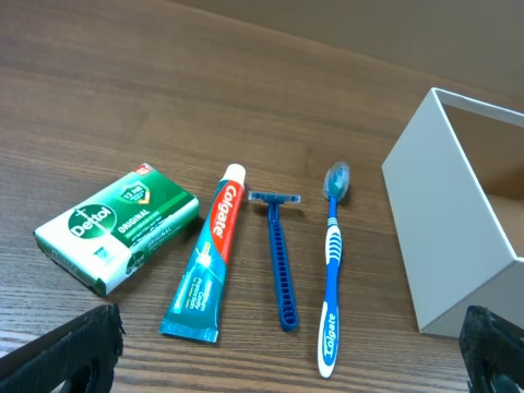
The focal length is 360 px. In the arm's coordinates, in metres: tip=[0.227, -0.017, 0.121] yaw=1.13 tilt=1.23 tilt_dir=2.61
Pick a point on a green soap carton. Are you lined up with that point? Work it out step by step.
Green soap carton: pixel (99, 239)
Where the gripper would land if lowered straight down: below the image
Error right in the image ≈ -0.091 m
Error up in the image ≈ 0.087 m
Image right, in the arm's axes = (cos(yaw), sin(yaw)) = (cos(1.13), sin(1.13)) = (0.427, 0.904)
Image up, in the arm's axes = (-sin(yaw), cos(yaw)) = (-0.904, 0.427)
Move = error right × image right + error up × image up = -0.091 × (0.427, 0.904) + 0.087 × (-0.904, 0.427) = (-0.118, -0.045) m
Target = tip + move = (0.227, -0.017) + (-0.118, -0.045) = (0.109, -0.062) m
Distance to move = √((-0.118)² + (-0.045)²) = 0.126 m
Lined up (within 0.02 m)? 0.126 ≥ 0.02, so no
